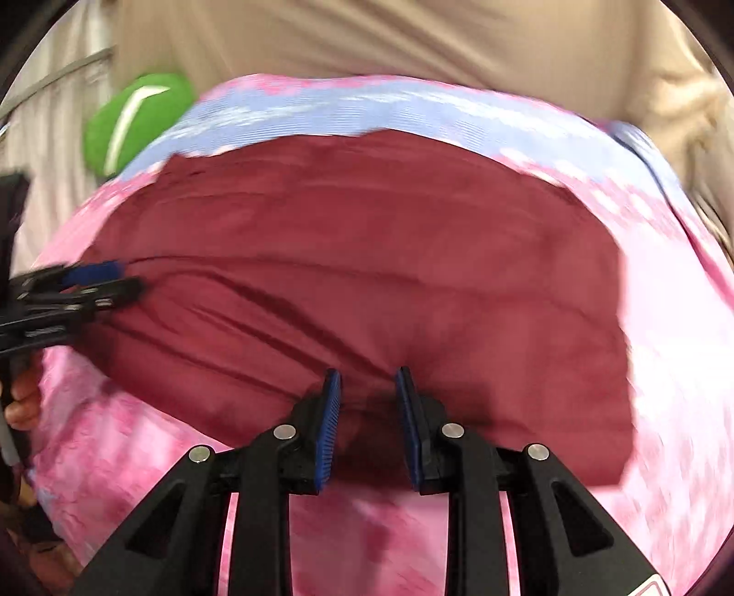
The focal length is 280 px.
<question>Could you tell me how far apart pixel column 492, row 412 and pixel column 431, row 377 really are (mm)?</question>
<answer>33mm</answer>
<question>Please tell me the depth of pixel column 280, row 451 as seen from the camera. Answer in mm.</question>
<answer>69mm</answer>
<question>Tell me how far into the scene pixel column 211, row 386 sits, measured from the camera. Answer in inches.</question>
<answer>4.7in</answer>
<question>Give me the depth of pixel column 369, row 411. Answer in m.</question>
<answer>0.117m</answer>
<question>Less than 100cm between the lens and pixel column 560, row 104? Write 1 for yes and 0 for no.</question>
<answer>1</answer>
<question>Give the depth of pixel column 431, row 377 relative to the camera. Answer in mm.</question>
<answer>123mm</answer>
